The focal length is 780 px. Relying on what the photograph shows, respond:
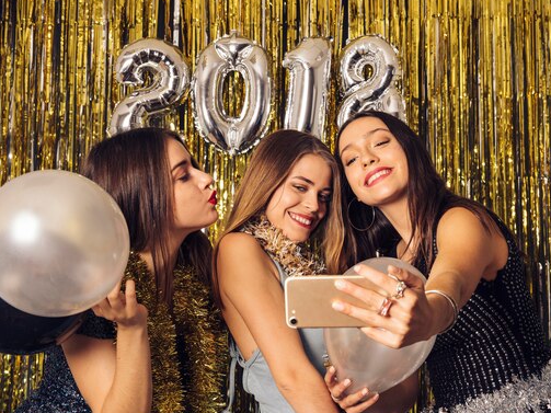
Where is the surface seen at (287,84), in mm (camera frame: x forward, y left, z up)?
(2968, -46, 465)

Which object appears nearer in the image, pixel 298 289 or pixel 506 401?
pixel 298 289

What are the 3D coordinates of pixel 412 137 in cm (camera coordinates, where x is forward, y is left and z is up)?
(204, -36, 18)

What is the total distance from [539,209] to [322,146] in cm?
122

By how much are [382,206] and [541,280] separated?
3.93 ft

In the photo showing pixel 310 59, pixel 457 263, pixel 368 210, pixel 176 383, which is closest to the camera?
pixel 457 263

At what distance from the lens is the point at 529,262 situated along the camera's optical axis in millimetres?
2940

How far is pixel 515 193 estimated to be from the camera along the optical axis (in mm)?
2962

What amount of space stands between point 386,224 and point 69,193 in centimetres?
106

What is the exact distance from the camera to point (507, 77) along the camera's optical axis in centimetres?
300

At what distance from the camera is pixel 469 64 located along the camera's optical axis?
3.01m

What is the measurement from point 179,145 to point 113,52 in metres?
1.15

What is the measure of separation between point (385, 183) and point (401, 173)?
0.17 ft

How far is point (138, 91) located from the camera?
2747 millimetres

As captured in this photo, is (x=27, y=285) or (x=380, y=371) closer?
(x=27, y=285)

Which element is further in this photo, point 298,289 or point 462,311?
point 462,311

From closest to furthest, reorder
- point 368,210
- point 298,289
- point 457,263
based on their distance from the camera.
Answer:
point 298,289, point 457,263, point 368,210

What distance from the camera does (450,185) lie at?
2961 mm

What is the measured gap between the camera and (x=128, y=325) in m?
1.52

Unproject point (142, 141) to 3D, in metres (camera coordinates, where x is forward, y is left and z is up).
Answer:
(1.90, 0.32, 0.16)

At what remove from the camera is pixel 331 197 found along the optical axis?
7.05 ft

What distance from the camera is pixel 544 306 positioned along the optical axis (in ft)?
9.63

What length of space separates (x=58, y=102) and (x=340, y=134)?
1252 mm
